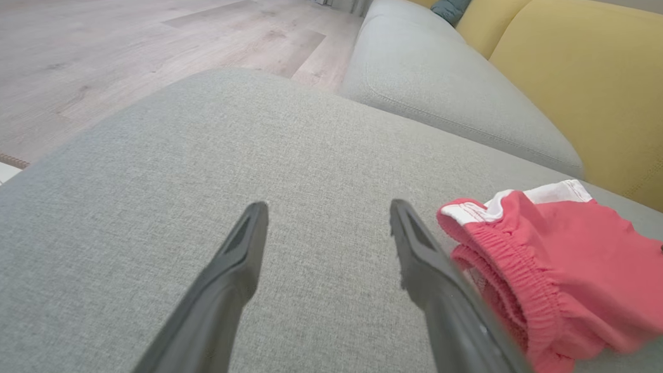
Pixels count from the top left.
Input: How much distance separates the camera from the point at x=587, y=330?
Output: 17.1 cm.
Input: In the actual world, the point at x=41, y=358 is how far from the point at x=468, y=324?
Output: 19.0 cm.
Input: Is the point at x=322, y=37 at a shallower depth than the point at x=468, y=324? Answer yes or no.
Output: No.
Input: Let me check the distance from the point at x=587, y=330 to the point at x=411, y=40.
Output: 102.6 cm.
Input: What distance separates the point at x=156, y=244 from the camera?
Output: 19.2 cm.
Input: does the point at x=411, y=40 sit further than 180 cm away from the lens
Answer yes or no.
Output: No.
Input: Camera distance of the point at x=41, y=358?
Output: 13.8 cm.
